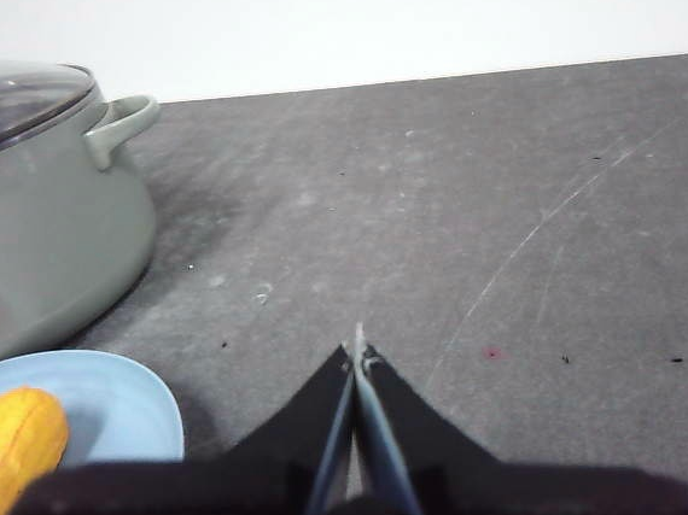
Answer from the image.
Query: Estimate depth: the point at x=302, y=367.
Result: 310mm
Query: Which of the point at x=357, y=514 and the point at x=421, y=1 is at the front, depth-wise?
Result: the point at x=357, y=514
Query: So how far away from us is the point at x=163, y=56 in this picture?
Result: 798mm
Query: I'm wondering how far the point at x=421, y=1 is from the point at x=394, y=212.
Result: 387mm
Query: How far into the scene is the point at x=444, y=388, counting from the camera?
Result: 279mm
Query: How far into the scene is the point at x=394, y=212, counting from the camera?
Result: 443mm
